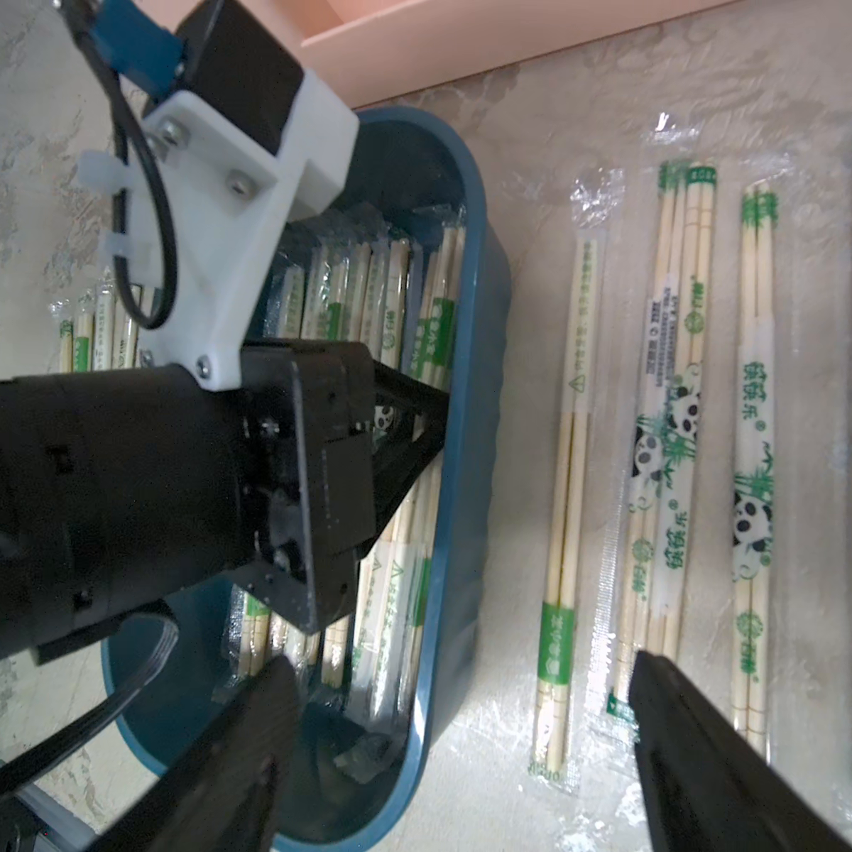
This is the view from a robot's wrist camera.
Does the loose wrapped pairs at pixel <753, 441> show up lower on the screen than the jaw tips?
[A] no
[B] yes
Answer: [A] no
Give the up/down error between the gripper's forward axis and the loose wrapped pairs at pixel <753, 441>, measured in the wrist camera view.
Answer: up: 0.007 meters
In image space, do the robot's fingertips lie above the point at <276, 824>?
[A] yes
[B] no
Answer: [A] yes
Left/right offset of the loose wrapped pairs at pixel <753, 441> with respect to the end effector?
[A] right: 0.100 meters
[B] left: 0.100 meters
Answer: [A] right: 0.100 meters
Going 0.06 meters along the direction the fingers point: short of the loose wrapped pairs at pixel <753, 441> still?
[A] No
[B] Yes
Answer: [B] Yes
